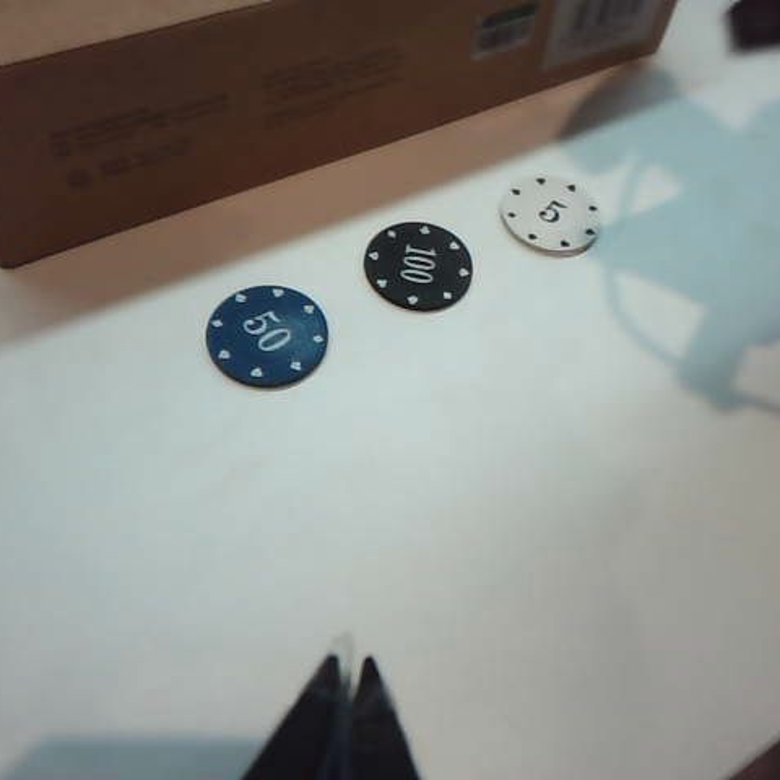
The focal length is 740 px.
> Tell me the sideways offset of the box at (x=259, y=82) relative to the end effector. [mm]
The lateral move that lines the hand up with the box at (x=259, y=82) is 45 millimeters left.
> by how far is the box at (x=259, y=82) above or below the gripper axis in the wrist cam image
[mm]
Viewed through the wrist-mounted camera, the box at (x=259, y=82) is displaced vertically from the gripper's boresight by 50 millimeters up.
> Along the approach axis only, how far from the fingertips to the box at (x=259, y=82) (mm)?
In the pointing direction, the distance still to close between the jaws and the box at (x=259, y=82) is 197 millimeters.
